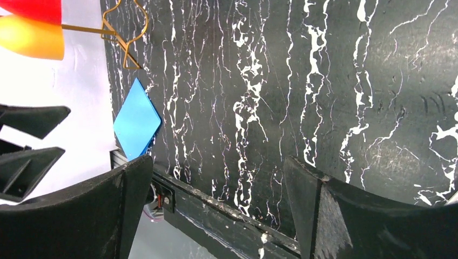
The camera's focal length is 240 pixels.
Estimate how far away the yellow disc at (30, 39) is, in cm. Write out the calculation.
Real size ~ 6.5 cm
Edge pixels: (27, 55), (35, 21)
Size in pixels = sqrt((35 - 27)**2 + (55 - 21)**2) = 35 px
Distance = focal length * real size / size in pixels = 240 * 6.5 / 35 = 44.6 cm
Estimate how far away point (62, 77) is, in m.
0.712
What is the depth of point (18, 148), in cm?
35.6
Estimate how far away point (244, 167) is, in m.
0.431
